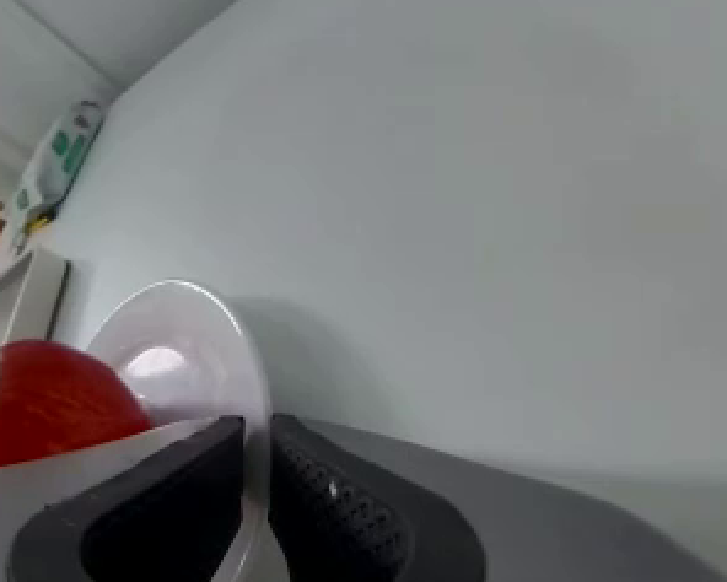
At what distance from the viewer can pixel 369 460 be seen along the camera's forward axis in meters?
0.089

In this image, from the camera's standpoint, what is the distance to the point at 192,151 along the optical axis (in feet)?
0.774

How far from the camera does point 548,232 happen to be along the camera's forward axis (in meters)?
0.118

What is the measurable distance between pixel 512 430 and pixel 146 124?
391 mm

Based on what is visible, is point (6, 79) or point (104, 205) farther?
point (6, 79)

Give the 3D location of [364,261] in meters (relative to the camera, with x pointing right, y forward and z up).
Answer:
(0.001, 0.142, 0.011)

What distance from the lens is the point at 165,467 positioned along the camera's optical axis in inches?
2.90

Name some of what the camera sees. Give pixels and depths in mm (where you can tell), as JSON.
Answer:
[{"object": "apple", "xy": [38, 401]}, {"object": "plate", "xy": [182, 347], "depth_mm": 138}]

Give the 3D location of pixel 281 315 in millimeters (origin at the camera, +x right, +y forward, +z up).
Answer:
(-33, 148, -10)

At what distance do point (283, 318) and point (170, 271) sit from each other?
9.1 cm

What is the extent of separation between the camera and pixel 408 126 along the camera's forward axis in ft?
0.518

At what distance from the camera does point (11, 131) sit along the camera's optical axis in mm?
482

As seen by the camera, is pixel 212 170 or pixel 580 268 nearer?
pixel 580 268

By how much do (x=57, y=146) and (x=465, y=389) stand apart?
50.6cm

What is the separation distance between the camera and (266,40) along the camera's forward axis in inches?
10.25

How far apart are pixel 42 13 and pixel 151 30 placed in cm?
18.9

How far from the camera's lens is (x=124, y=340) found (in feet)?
0.475

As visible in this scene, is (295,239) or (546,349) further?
(295,239)
